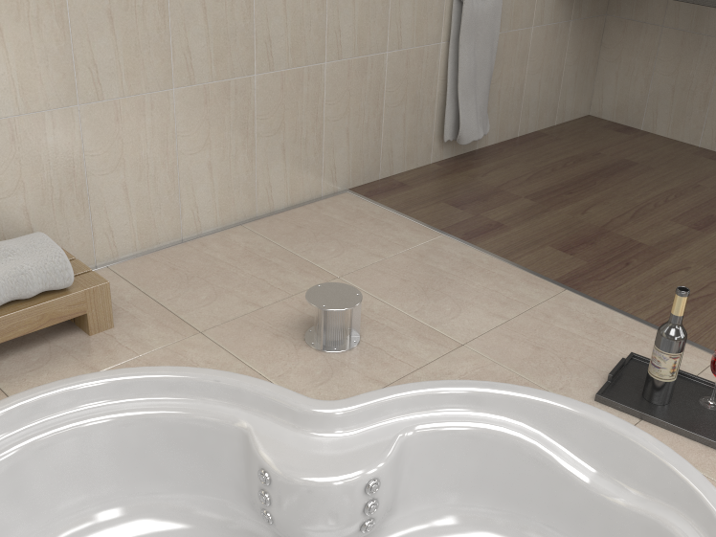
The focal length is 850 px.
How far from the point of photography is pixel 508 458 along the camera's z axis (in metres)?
2.09

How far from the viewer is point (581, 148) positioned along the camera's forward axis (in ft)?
12.5

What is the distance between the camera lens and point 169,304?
2.42 metres

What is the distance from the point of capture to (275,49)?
2.76m

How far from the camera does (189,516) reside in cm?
217

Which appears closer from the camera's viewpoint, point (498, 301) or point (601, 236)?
point (498, 301)

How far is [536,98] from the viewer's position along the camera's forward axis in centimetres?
392

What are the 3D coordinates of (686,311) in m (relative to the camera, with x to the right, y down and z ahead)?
(0.98, 0.13, 2.51)

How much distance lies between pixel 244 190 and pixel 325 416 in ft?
3.75

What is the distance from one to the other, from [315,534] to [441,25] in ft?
6.87

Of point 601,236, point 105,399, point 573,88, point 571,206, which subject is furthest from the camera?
point 573,88

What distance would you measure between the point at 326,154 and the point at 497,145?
1.02 m

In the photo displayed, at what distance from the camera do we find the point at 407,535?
2139mm

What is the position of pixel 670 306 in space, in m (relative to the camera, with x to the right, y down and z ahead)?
(0.94, 0.12, 2.53)

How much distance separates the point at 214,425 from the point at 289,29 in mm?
1367

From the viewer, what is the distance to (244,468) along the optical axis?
6.80 ft

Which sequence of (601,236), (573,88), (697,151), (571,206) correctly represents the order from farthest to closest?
(573,88) > (697,151) > (571,206) > (601,236)

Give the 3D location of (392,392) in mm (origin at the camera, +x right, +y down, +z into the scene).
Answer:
(85, 300, 2044)

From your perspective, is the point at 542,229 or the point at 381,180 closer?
the point at 542,229

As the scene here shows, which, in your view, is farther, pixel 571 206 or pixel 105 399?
pixel 571 206

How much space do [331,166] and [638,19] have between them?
1.83m

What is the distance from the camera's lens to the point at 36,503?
202 centimetres

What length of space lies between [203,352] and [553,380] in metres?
0.90
